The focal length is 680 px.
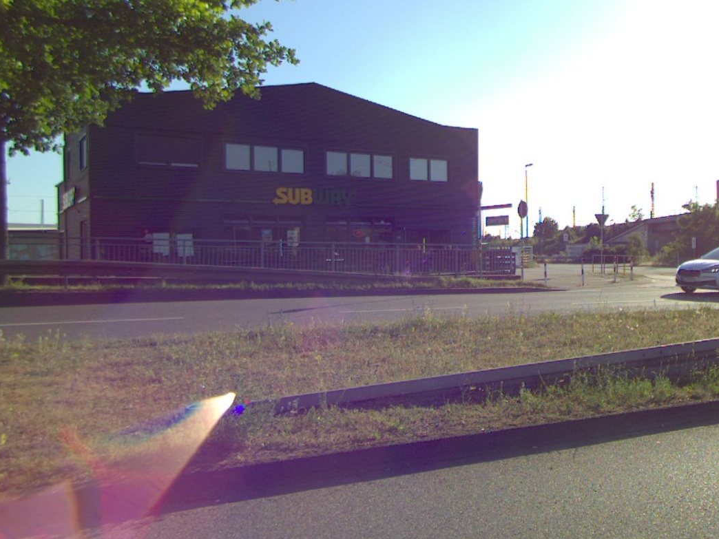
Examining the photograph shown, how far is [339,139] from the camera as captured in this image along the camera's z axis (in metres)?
30.8

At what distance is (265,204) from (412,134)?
26.5 feet

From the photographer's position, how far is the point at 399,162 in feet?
106

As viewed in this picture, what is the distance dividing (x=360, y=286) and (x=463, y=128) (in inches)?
732

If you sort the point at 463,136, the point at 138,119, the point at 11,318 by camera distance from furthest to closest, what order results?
1. the point at 463,136
2. the point at 138,119
3. the point at 11,318

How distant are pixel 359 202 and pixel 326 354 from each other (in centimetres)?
2396

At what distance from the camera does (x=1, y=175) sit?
52.1 ft

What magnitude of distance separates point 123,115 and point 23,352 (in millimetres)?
20500

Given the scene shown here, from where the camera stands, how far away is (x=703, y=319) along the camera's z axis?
404 inches

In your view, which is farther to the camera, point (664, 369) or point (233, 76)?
point (233, 76)

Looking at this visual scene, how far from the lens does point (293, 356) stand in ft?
25.4

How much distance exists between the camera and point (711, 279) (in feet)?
62.1

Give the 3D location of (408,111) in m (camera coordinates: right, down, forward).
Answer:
(2.41, -7.33, 32.32)

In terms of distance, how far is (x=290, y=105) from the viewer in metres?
29.8

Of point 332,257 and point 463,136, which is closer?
point 332,257

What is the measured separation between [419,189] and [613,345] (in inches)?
1027

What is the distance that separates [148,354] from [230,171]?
70.5 ft

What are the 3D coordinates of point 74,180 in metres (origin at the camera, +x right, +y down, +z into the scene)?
(-11.07, -3.40, 28.19)

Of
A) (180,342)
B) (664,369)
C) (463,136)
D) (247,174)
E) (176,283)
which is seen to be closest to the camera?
(664,369)

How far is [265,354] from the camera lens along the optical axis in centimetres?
784

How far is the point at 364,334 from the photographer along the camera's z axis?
907 cm

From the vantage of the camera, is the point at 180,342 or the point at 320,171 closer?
the point at 180,342

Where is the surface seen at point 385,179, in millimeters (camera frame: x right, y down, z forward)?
(1286, -4102, 32052)
